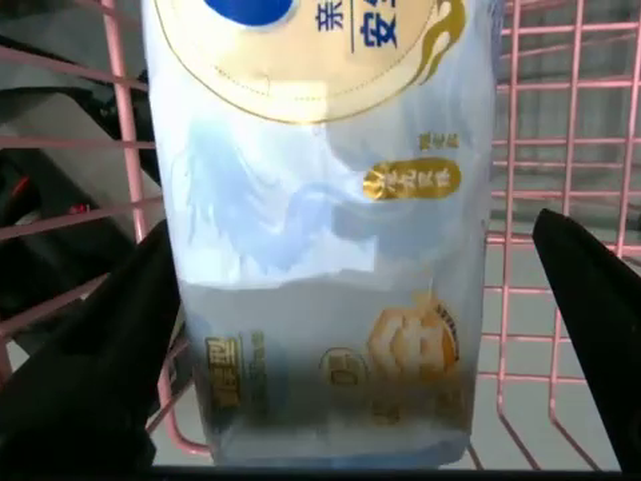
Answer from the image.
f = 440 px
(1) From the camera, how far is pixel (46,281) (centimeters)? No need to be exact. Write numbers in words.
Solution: Seventy-one centimetres
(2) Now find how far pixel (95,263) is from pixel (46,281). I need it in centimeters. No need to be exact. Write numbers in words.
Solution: Ten centimetres
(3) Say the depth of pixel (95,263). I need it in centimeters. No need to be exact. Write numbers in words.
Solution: Sixty-eight centimetres
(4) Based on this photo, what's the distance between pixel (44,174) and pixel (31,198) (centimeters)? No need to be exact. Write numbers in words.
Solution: Six centimetres
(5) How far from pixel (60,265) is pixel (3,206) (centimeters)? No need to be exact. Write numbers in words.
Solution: Fourteen centimetres
